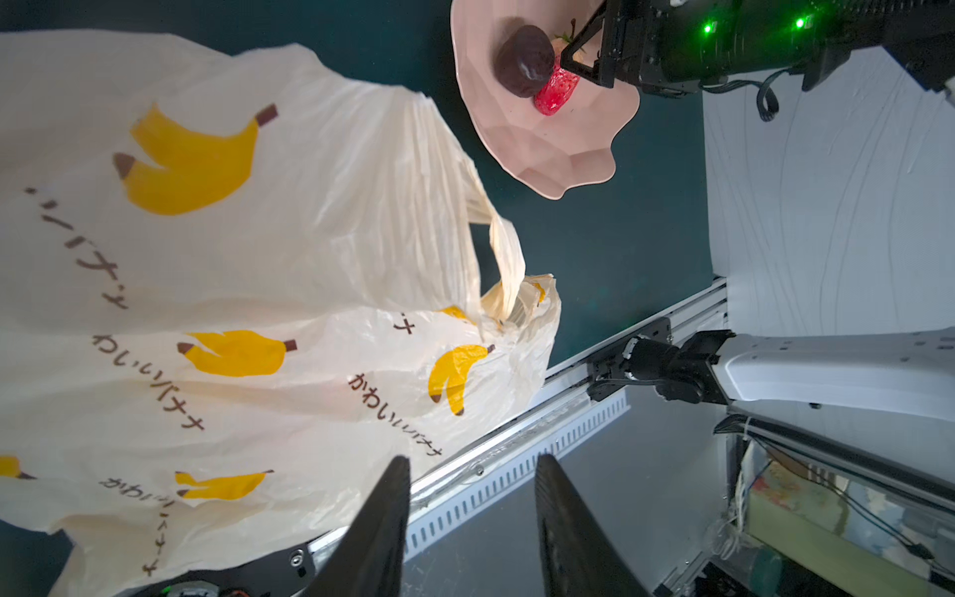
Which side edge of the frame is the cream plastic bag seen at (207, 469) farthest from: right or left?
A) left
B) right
B) right

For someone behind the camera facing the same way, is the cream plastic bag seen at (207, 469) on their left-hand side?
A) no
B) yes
B) yes

